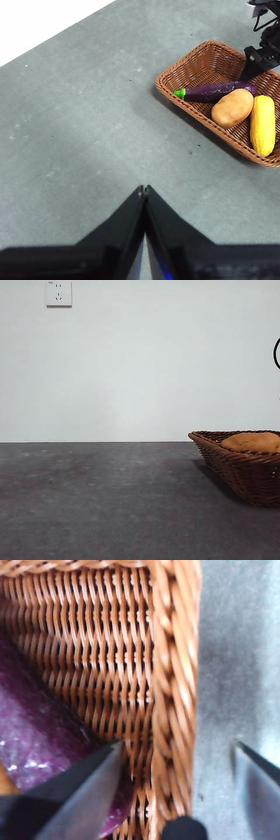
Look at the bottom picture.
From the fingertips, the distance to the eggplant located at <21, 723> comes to 2.8 in.
